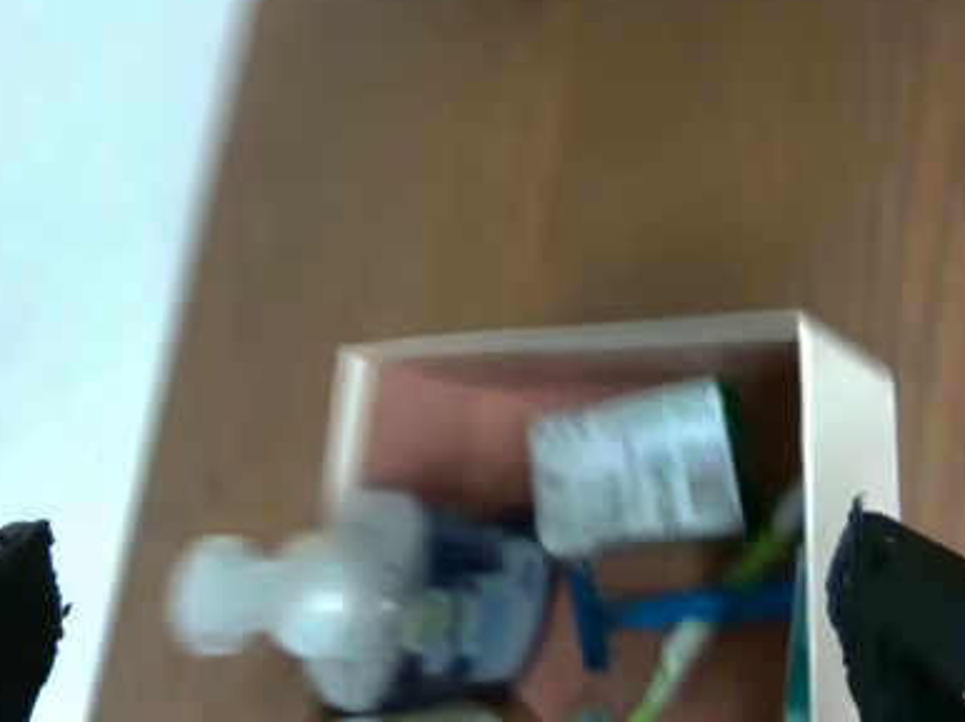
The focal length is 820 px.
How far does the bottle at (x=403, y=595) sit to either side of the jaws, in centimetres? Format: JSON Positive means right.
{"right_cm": -0.9}
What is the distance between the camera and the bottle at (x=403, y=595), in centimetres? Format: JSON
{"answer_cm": 28.8}
